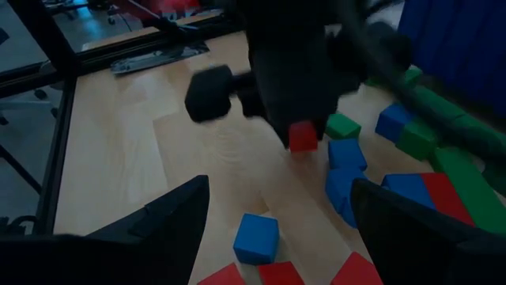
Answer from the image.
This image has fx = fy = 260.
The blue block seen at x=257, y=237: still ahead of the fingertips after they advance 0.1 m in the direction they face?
No.
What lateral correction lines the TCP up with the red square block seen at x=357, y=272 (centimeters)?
5.9 cm to the right.
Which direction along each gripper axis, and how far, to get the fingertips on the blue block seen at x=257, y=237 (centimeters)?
0.9 cm to the left; 8.3 cm down; 6.5 cm forward.
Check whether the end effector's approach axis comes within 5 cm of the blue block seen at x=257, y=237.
No.
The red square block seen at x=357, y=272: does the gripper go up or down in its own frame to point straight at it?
Down.
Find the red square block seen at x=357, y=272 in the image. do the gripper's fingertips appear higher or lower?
Higher.
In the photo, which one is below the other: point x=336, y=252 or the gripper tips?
Point x=336, y=252.
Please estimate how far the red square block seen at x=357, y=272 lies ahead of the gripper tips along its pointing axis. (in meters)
Around 0.036 m.
